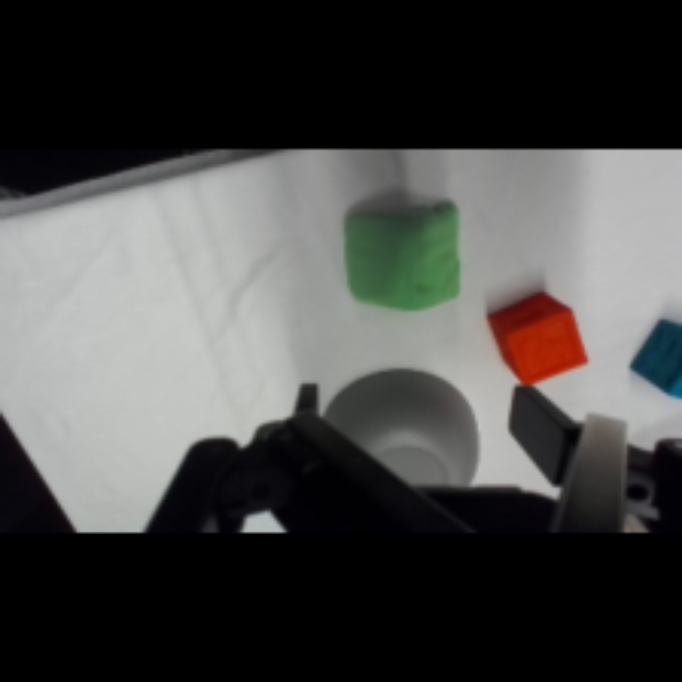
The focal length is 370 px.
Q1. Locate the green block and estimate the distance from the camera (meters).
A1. (403, 257), 0.309 m

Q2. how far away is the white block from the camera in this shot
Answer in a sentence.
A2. No white block in view, so I can't say.

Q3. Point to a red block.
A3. (537, 339)

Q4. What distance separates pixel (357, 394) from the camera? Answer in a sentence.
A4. Pixel (357, 394) sits about 0.373 m away.

